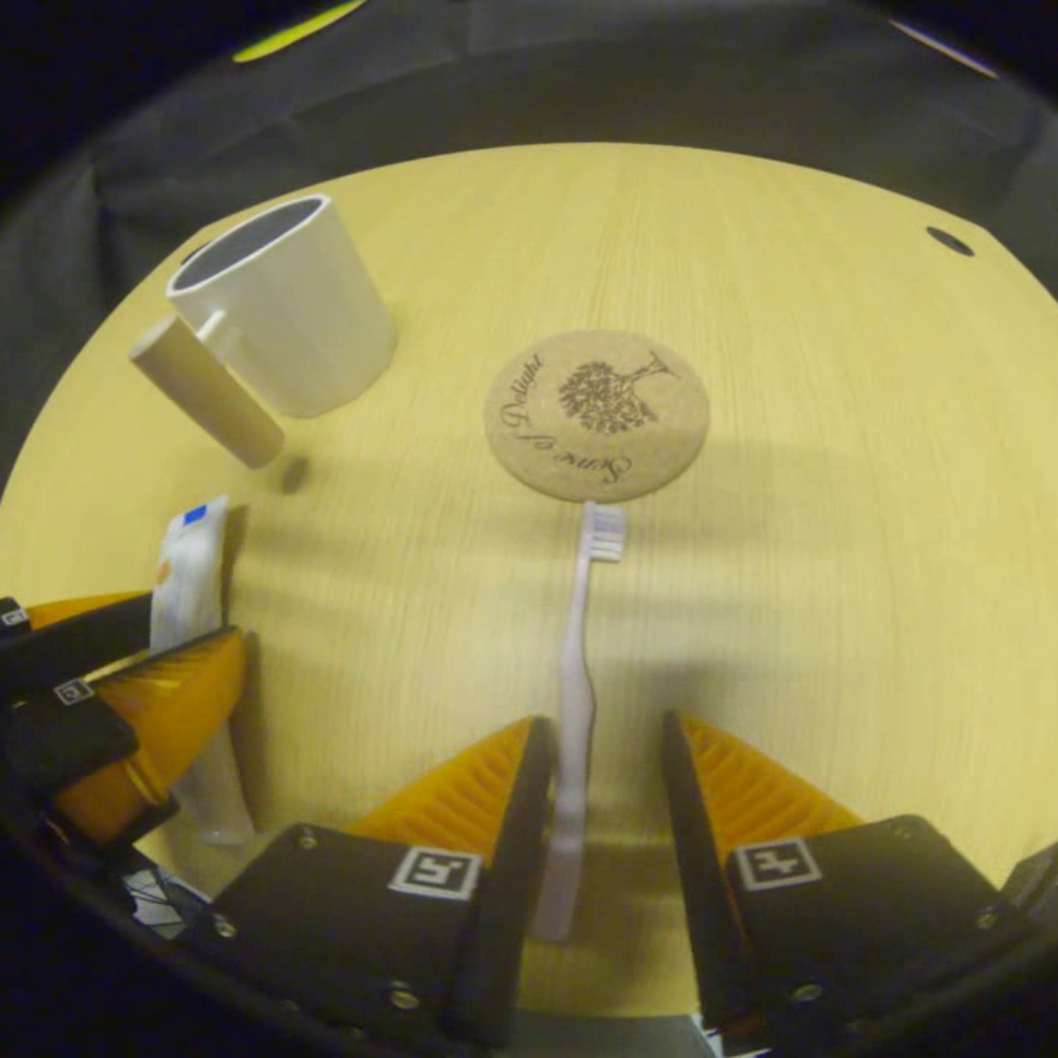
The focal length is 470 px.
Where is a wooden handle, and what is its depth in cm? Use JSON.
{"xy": [222, 416], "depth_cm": 11.9}
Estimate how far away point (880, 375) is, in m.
0.20
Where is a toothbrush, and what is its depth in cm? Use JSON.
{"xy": [601, 531], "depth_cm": 16.8}
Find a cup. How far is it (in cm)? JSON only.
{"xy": [275, 296], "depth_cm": 11.9}
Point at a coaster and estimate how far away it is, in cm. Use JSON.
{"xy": [594, 398], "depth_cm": 18.5}
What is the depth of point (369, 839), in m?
0.07
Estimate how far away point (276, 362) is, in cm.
14.7
